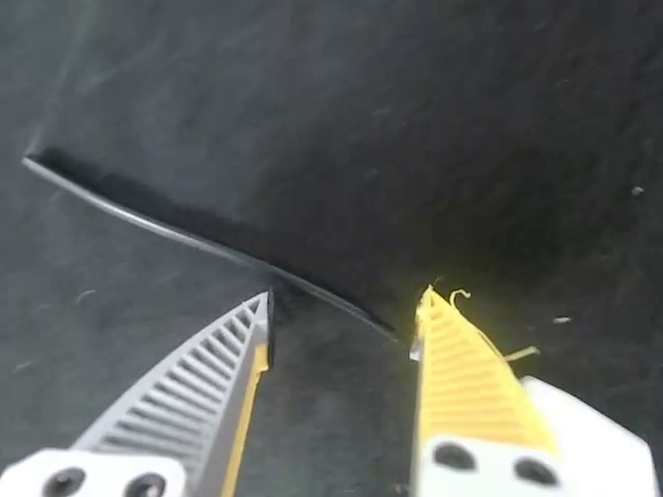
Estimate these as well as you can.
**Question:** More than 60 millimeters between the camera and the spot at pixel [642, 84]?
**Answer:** Yes

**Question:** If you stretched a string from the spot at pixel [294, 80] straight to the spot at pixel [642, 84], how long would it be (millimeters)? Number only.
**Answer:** 79

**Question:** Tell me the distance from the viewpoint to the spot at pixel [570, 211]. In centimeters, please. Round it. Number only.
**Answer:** 12

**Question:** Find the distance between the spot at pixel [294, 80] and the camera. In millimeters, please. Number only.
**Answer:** 105

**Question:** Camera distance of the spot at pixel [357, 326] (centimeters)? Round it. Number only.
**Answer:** 13

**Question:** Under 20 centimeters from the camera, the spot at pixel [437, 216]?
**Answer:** Yes

